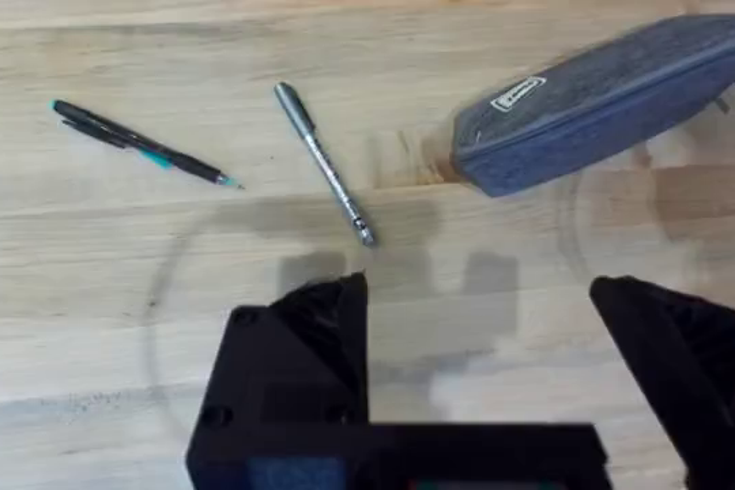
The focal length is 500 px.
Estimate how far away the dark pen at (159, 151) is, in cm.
35.7
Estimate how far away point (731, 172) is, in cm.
42.6
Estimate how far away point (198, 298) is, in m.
0.383
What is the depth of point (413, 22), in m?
0.398
